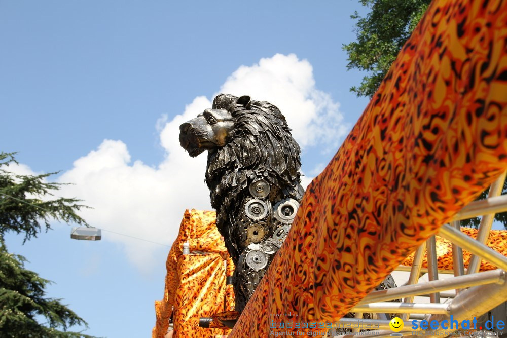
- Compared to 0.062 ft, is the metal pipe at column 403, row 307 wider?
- Yes.
